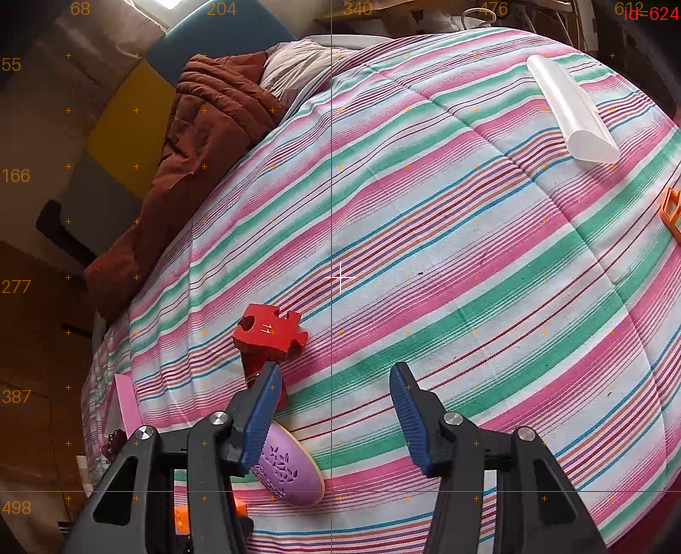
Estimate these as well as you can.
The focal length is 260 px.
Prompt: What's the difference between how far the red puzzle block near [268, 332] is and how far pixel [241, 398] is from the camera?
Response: 7.2 centimeters

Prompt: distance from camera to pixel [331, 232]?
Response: 19.5 centimeters

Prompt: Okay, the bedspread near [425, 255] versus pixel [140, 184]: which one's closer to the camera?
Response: the bedspread near [425, 255]

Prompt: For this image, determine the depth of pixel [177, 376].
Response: 23.9 centimeters

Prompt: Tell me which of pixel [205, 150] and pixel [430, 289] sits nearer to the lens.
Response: pixel [430, 289]

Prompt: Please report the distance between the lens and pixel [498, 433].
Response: 6.8 centimeters

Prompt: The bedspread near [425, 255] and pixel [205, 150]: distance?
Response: 32.7 centimeters

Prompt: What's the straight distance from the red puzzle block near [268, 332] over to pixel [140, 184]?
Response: 89.8 centimeters

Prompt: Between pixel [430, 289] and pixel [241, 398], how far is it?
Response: 11.6 centimeters

